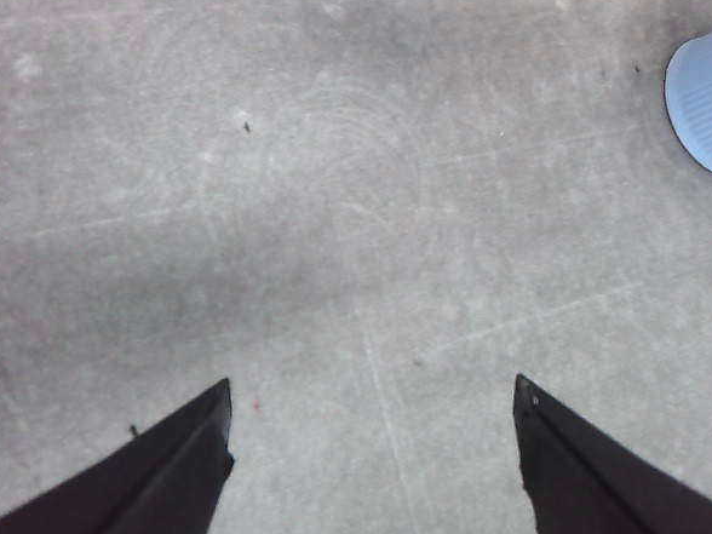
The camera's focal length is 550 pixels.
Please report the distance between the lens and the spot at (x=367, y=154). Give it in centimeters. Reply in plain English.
24.6 cm.

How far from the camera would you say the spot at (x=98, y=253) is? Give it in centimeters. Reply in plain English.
I'd estimate 20.8 cm.

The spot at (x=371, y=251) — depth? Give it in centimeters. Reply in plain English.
The depth is 24.0 cm.

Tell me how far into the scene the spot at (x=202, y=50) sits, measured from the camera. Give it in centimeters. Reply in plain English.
About 23.1 cm.

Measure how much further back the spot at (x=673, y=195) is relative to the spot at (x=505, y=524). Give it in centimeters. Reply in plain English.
5.6 cm, approximately.

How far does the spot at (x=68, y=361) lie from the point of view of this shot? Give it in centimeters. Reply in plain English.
I'd estimate 20.0 cm.

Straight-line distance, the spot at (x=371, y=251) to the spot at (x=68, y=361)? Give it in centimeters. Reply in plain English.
It's about 12.2 cm.

